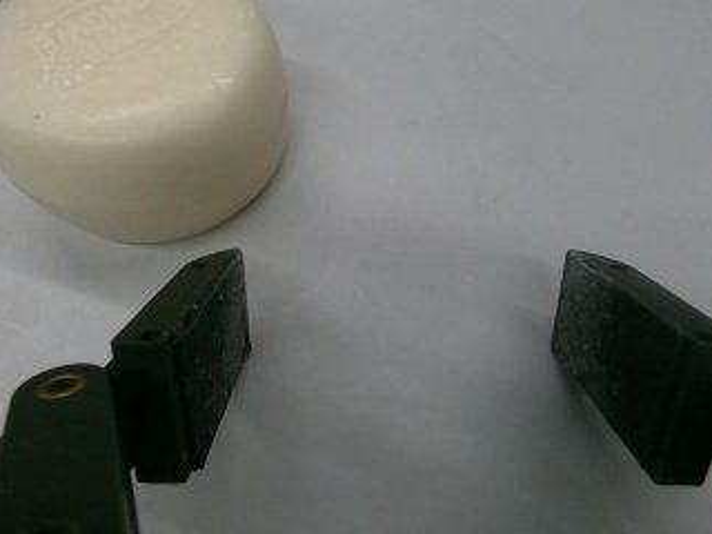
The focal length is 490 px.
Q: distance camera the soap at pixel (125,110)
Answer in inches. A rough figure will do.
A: Approx. 3 in.
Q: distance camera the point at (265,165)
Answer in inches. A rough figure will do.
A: Approx. 4 in.
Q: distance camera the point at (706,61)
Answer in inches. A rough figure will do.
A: Approx. 6 in.
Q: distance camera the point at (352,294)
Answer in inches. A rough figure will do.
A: Approx. 4 in.
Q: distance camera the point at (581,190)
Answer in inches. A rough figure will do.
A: Approx. 5 in.
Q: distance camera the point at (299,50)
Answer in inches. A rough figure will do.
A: Approx. 6 in.
